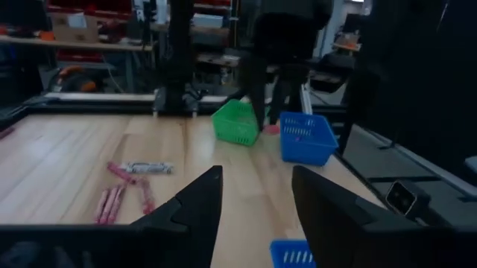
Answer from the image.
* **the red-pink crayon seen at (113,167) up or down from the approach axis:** down
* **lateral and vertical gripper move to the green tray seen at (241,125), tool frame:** left: 1 cm, then down: 11 cm
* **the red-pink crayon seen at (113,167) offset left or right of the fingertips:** left: 24 cm
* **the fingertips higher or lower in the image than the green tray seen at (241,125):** lower
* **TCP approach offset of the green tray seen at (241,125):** 42 cm
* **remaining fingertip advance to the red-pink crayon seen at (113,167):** 29 cm
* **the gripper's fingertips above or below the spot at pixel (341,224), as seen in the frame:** above
